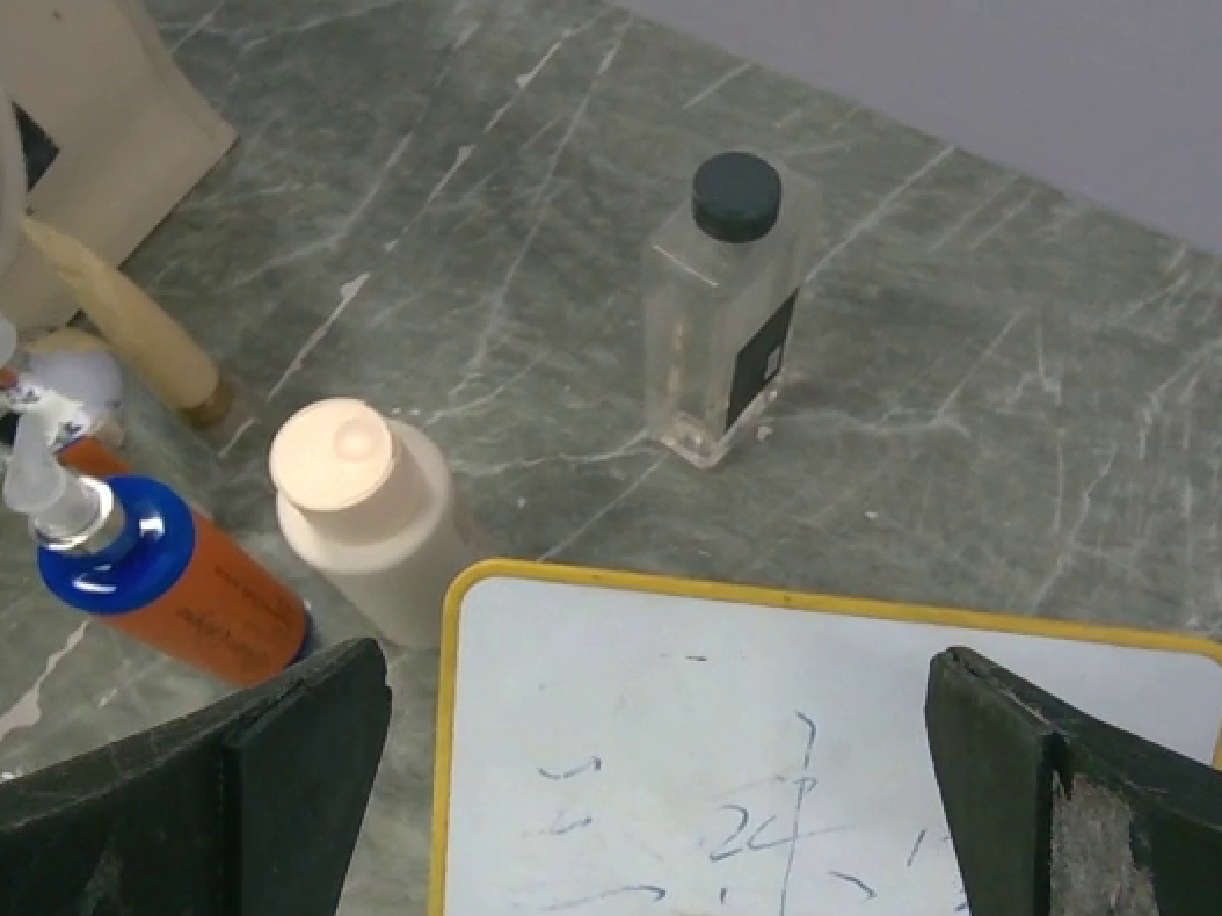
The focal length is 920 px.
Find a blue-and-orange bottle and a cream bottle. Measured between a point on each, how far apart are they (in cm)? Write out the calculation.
Blue-and-orange bottle: pixel (131, 557), depth ~ 33.5 cm
Cream bottle: pixel (374, 515), depth ~ 33.9 cm
Difference in the image plane ~ 9.1 cm
Depth difference = 33.9 - 33.5 = 0.4 cm
Total distance = sqrt(difference in the image plane**2 + depth difference**2) = sqrt(9.1**2 + 0.4**2) = 9.1 cm
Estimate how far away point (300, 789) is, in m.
0.116
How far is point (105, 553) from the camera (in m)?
0.326
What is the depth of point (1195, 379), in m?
0.540
